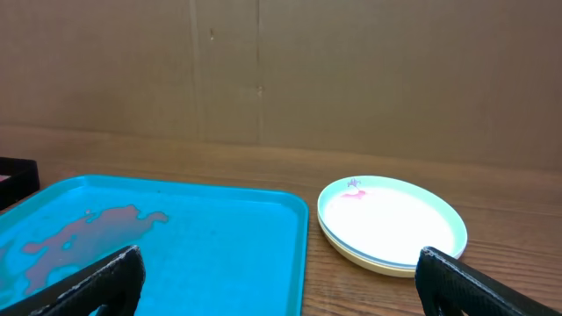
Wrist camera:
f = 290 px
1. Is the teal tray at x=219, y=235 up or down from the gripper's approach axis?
Down
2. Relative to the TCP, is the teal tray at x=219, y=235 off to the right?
No
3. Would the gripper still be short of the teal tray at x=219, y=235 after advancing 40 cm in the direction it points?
No
